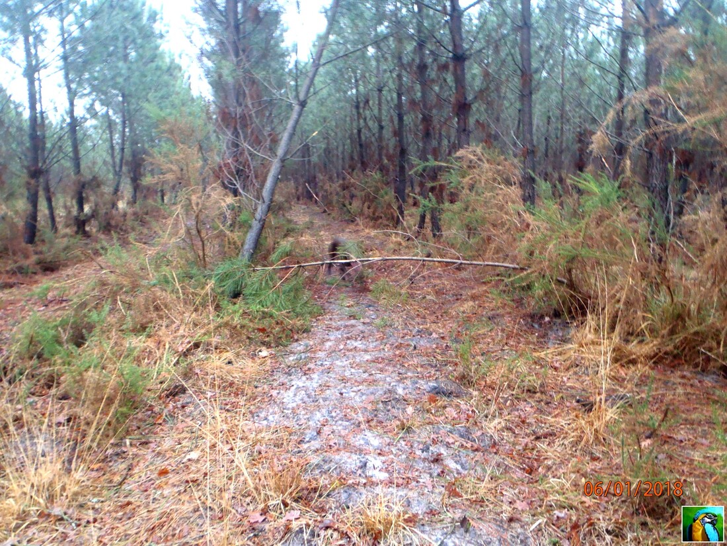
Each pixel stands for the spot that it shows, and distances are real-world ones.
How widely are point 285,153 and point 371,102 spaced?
1109 centimetres

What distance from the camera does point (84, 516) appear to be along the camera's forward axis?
10.6ft

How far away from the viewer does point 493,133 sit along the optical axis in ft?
37.7

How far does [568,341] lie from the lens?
17.6ft

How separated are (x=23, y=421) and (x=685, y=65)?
6.48 metres

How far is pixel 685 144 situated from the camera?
512 cm

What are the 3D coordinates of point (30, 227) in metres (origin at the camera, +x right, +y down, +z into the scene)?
(-7.73, -1.06, 12.80)

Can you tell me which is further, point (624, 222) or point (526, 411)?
point (624, 222)

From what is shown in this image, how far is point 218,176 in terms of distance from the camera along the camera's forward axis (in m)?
9.02

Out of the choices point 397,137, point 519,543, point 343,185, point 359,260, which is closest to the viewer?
point 519,543

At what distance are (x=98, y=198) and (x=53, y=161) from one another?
1.58 metres

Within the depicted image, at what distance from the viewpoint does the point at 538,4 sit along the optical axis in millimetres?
11195

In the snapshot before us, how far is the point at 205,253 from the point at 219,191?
2.96 ft

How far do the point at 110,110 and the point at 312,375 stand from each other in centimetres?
1694

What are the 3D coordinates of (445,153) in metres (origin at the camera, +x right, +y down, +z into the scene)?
(1.83, -2.69, 12.37)

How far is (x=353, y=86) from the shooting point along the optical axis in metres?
16.8

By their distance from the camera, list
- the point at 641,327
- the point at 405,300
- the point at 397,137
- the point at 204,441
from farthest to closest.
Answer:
the point at 397,137 > the point at 405,300 > the point at 641,327 > the point at 204,441

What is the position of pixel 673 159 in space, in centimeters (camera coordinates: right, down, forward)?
(314, -115, 559)

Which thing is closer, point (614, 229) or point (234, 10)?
point (614, 229)

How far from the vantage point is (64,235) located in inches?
549

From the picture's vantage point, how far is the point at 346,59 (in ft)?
41.9

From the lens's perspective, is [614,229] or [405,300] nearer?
[614,229]

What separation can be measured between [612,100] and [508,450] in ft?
37.4
